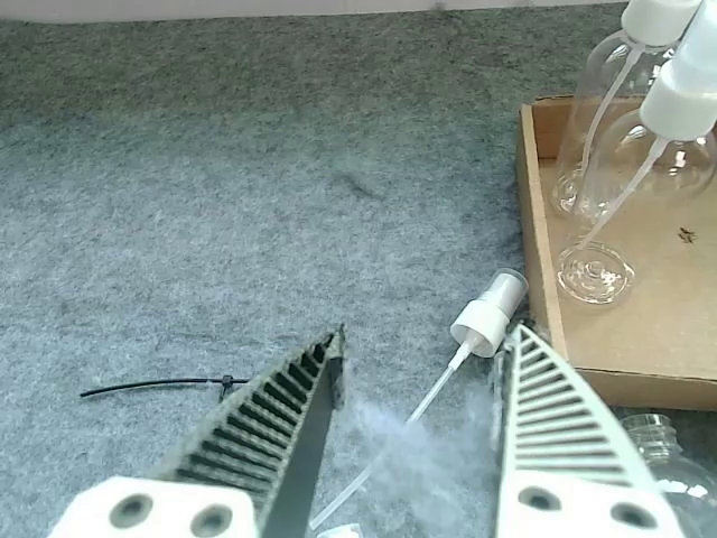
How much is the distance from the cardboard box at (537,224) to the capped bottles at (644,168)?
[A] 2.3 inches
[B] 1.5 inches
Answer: A
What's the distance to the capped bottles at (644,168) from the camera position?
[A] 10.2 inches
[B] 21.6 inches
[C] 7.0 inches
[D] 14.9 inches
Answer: C
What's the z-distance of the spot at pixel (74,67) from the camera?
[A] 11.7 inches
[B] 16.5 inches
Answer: B
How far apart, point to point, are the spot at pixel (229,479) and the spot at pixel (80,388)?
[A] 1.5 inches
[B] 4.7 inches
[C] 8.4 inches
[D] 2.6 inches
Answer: C
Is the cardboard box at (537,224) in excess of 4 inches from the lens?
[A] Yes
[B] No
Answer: A
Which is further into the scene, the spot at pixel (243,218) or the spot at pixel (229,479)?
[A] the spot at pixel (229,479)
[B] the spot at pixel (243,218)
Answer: B
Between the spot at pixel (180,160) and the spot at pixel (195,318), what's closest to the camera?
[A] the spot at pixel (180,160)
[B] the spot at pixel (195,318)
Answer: B
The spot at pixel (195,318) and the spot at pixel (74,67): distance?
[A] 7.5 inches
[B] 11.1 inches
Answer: B
